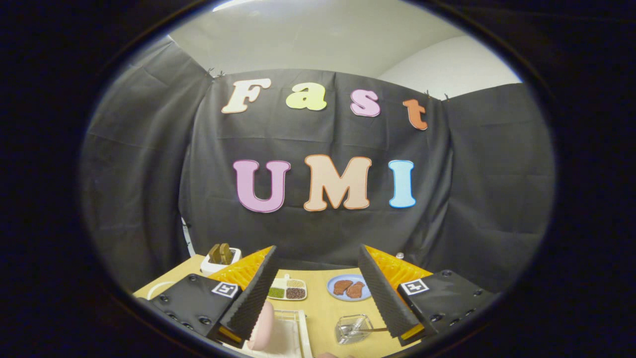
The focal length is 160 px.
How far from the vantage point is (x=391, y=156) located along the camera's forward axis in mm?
856

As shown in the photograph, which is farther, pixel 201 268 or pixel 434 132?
pixel 434 132

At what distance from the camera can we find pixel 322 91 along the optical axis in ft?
2.643

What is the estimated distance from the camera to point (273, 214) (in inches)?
31.38

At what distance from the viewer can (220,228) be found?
29.71 inches

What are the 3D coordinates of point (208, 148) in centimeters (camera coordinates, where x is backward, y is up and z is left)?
(-72.2, 23.0, 62.1)

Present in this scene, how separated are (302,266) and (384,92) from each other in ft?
4.416

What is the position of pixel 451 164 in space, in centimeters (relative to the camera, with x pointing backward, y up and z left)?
(-83.9, 16.1, -89.3)

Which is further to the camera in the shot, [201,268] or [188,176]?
[188,176]

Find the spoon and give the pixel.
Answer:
[375,329]

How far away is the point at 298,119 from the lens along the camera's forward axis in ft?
2.610

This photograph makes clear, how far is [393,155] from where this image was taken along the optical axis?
857mm

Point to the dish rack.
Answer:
[298,330]

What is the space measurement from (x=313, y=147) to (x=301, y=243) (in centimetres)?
57.7

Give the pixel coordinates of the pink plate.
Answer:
(262, 325)

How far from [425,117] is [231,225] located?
4.825ft

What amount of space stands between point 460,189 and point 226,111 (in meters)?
1.531

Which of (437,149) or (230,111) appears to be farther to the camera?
(437,149)

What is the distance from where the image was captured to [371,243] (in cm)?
81.9

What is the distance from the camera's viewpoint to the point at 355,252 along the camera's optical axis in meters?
0.816
